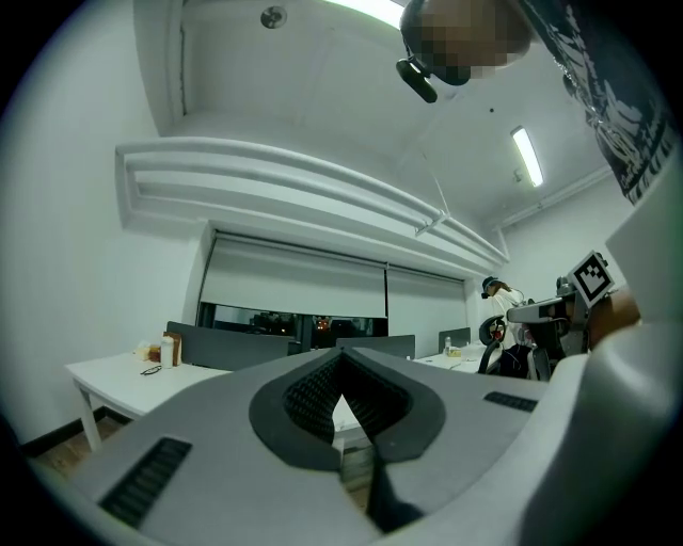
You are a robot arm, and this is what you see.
Depth ordering question: the spot at pixel (481, 249) in front of the spot at pixel (218, 302) relative to the camera?
No.
Distance from camera: which is greater, the spot at pixel (321, 305) or the spot at pixel (424, 167)?
My answer is the spot at pixel (424, 167).
Is the gap between the camera and the spot at pixel (316, 225) smaller than 2 meters?
Yes.
The spot at pixel (218, 302) to the spot at pixel (413, 130), how far? Report lengths in m.
That's roughly 2.80 meters.
What's the depth to the spot at pixel (413, 130)? Report lengths in m.
I'd estimate 1.53 meters.
The spot at pixel (339, 243) — depth? Report lengths in m.
1.41 meters from the camera.
